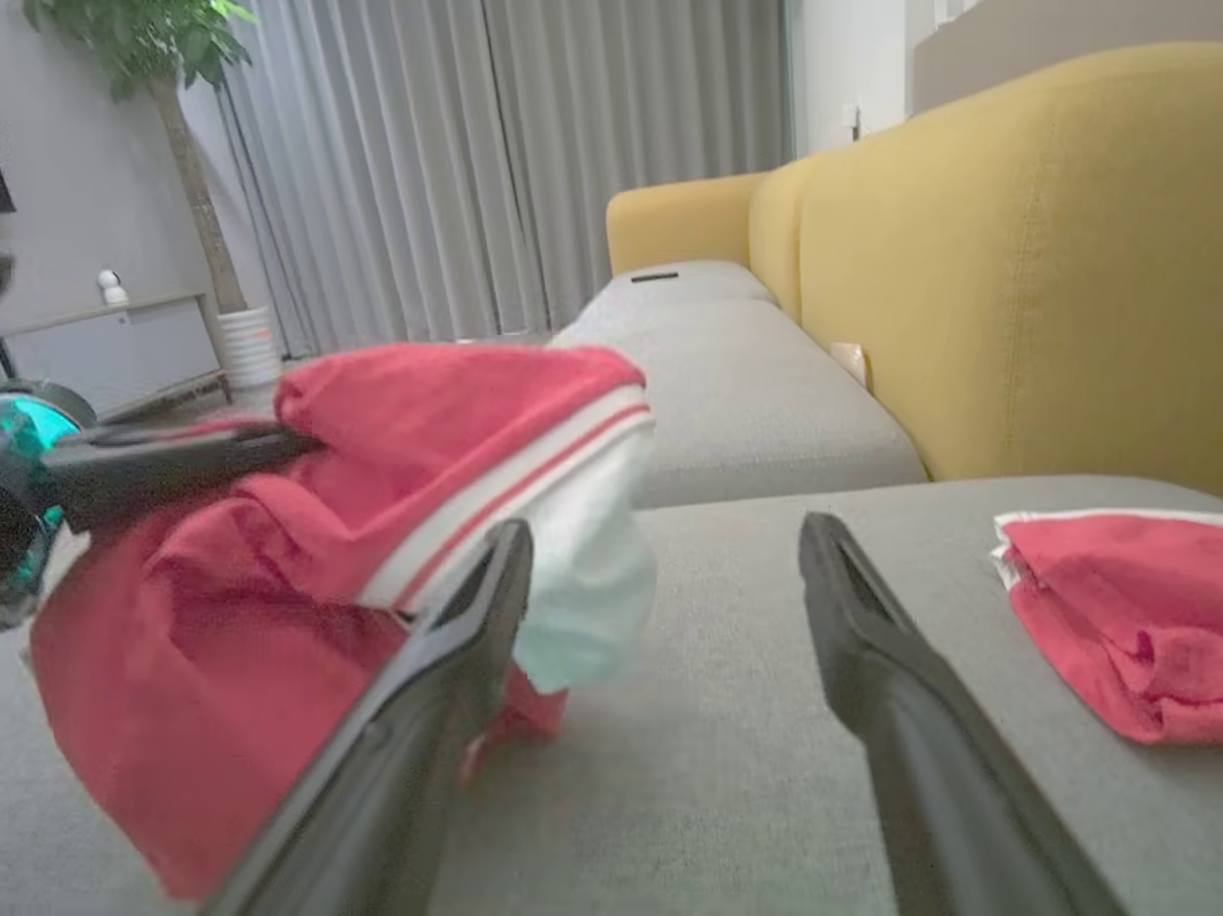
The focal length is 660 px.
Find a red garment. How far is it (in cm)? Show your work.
Pixel: (210, 649)
Edges: (88, 789), (463, 347)
Size in the image = sqrt((463 - 88)**2 + (789 - 347)**2) = 580 px
Physical size ~ 17.3 cm
Depth = focal length * physical size / size in the image = 660 * 17.3 / 580 = 19.7 cm
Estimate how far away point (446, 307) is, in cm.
393.8
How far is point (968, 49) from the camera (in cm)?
129.9
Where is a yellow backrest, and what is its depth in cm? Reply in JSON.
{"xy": [1078, 241], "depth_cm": 53.8}
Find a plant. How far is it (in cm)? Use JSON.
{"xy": [139, 3], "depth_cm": 260.3}
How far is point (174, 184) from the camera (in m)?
3.211
